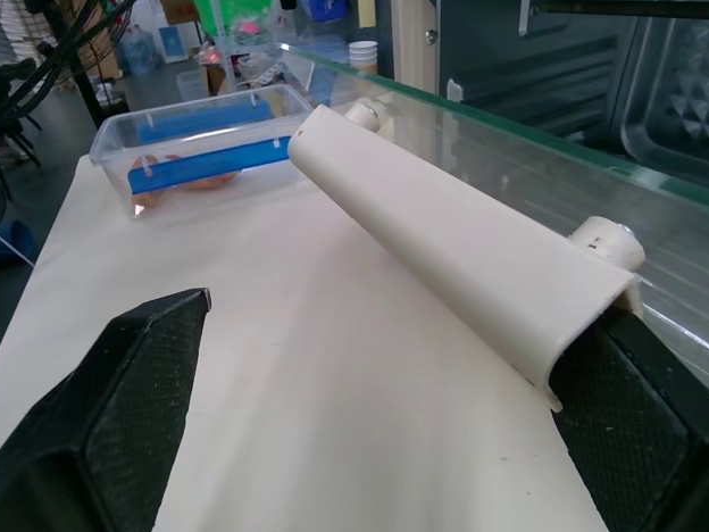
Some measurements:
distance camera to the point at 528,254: 3.4 in
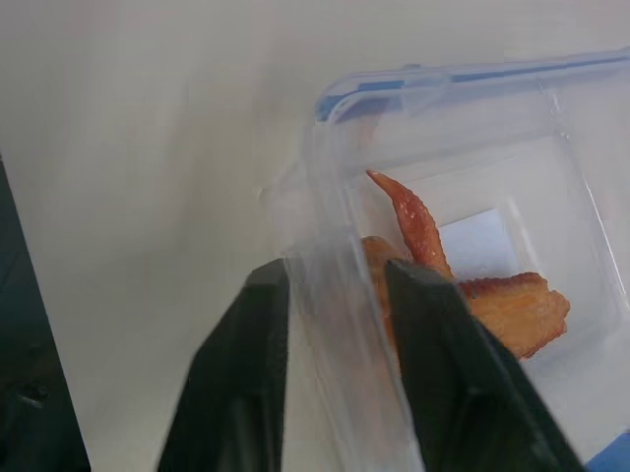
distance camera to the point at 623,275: 7.7 in
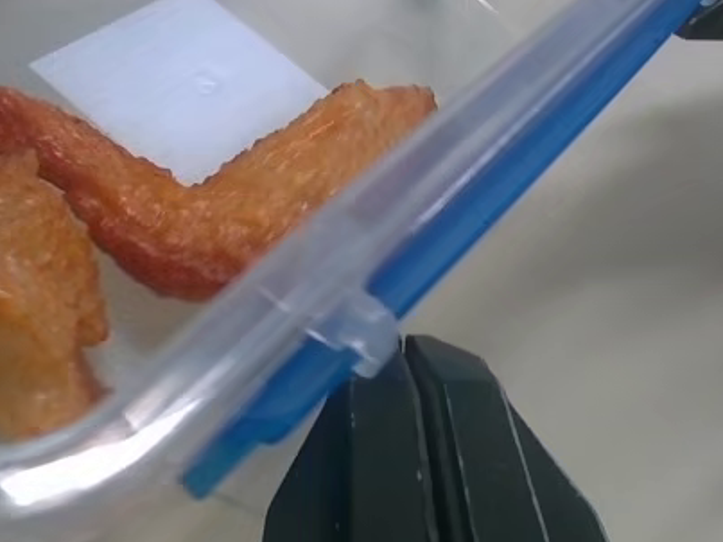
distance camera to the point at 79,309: 4.5 in
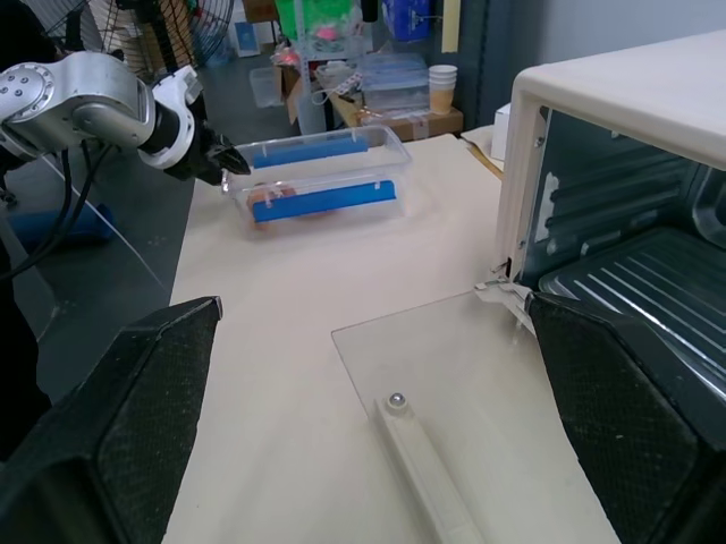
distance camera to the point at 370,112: 42.0 in
